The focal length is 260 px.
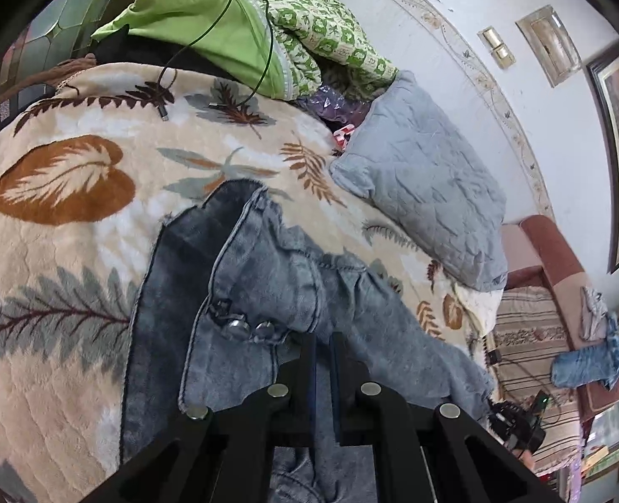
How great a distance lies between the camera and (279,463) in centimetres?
10.8

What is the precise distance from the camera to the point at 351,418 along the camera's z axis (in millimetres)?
67

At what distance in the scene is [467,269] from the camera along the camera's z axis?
607mm

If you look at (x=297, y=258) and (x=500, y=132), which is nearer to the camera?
(x=297, y=258)

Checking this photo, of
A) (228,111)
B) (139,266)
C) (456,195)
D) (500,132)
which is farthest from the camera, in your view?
(500,132)

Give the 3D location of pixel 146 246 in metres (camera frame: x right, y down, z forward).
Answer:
(-0.123, -0.007, 0.167)

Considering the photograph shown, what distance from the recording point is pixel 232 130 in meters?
0.34

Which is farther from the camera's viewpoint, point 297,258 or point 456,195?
point 456,195

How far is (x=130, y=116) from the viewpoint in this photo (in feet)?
0.71

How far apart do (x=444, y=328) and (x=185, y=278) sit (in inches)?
19.93

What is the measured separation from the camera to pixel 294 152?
1.355ft

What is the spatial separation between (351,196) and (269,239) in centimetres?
37.2

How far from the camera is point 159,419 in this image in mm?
103

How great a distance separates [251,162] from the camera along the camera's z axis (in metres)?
0.32

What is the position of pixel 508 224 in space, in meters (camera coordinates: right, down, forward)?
(0.989, -0.158, 1.003)

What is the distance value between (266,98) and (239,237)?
1.374 feet

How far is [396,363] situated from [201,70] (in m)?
0.47

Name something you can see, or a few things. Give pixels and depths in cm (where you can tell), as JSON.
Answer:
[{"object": "leaf-patterned blanket", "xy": [69, 246]}, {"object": "striped sofa", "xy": [529, 321], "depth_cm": 67.0}, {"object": "grey quilted pillow", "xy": [424, 187], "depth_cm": 50.3}, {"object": "thin cable", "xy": [271, 44]}]
